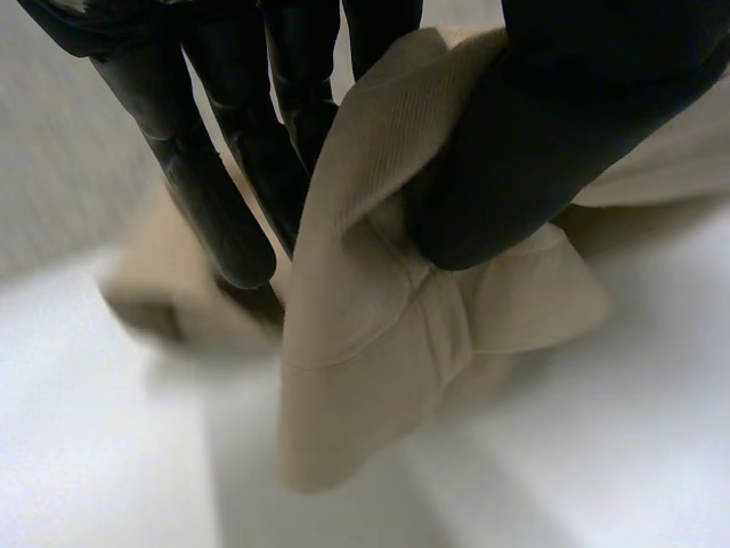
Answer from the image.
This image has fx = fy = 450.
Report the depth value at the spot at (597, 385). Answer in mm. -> Somewhere near 291 mm.
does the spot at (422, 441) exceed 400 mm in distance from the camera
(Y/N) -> N
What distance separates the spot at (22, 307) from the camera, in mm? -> It's roughly 457 mm from the lens.
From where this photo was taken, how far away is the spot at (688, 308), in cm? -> Its depth is about 33.7 cm.
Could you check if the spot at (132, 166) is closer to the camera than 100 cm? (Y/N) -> Y
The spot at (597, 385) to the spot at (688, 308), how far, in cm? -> I get 11.5 cm.
